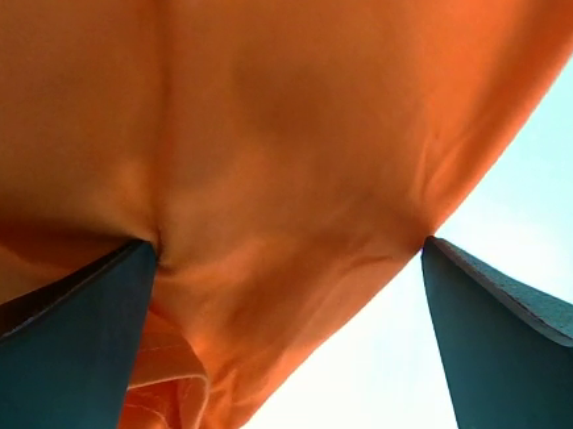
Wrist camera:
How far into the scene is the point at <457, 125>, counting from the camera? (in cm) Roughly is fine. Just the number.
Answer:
14
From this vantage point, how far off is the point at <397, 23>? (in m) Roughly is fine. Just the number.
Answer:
0.12
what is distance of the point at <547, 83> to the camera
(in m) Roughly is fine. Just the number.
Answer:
0.14
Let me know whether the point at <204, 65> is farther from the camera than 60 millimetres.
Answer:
yes
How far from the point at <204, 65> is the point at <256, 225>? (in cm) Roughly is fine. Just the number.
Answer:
5
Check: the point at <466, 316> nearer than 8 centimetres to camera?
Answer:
no
